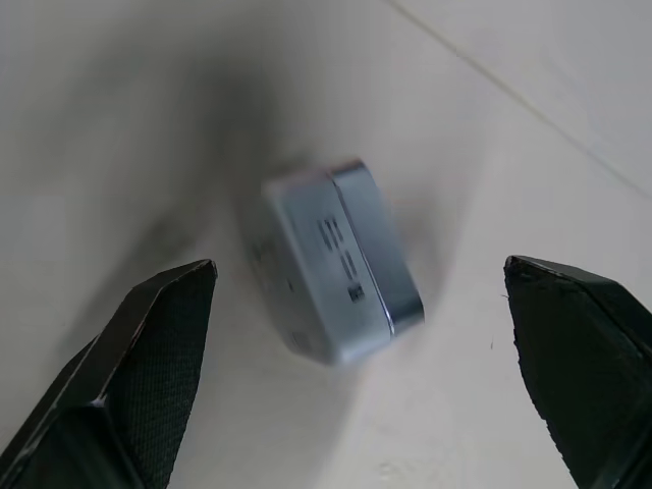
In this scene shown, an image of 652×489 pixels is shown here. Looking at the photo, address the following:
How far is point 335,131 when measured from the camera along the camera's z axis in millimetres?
131

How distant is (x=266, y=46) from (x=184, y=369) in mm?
100

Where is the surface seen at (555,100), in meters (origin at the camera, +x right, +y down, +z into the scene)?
(0.108, -0.065, 0.184)

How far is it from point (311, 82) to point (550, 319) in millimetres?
98

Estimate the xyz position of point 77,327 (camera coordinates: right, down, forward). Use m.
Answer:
(-0.057, 0.020, 0.093)

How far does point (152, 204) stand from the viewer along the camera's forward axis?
0.345 feet

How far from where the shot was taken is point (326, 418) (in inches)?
4.27

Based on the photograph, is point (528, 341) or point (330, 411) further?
point (330, 411)

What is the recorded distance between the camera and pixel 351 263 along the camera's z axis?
8.9 centimetres

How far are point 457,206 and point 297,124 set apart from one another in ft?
0.203

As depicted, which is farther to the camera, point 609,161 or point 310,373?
point 609,161

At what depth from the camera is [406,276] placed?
0.095m

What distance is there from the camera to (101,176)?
0.332 ft

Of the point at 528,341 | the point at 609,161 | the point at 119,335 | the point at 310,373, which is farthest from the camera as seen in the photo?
the point at 609,161

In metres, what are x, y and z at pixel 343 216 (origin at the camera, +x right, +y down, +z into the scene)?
(0.005, -0.006, 0.090)

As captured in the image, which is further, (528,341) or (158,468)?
(528,341)

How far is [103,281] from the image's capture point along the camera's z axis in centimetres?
9.7

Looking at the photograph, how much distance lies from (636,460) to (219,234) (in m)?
0.096

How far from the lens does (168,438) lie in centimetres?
6.8

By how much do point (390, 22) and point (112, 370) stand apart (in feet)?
0.489

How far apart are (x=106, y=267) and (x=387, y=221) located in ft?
0.226

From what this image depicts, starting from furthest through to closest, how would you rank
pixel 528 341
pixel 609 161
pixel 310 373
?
1. pixel 609 161
2. pixel 310 373
3. pixel 528 341

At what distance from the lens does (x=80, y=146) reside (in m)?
0.100
